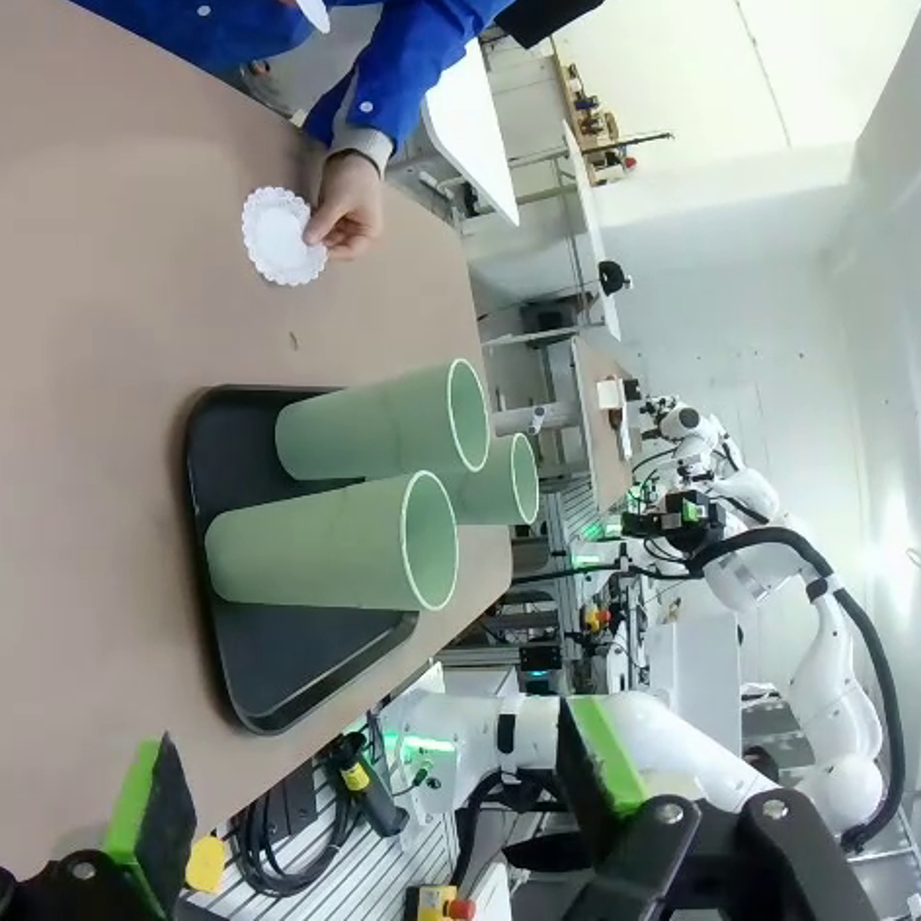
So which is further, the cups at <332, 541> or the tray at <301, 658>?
tray
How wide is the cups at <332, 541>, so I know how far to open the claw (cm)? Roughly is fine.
7
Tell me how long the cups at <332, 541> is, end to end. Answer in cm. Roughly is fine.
17
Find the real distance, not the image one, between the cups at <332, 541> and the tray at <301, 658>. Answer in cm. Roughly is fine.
19
